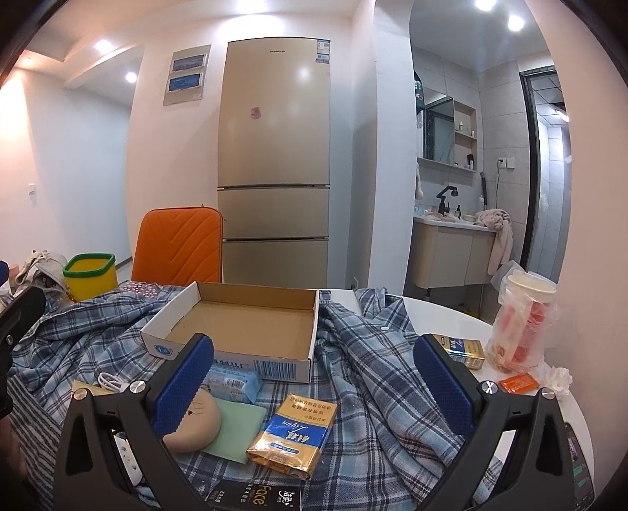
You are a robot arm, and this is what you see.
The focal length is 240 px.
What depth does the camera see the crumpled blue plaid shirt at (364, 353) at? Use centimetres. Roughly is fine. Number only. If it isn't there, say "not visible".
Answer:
27
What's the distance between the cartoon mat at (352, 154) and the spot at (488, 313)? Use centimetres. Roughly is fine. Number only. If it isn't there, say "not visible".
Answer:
not visible
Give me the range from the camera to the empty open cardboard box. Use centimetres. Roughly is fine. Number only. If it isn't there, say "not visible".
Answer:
37
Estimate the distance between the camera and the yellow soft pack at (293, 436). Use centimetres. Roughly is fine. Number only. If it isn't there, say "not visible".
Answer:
17
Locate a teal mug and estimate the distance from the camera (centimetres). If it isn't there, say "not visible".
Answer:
not visible
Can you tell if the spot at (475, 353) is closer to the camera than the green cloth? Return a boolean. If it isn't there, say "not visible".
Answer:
False
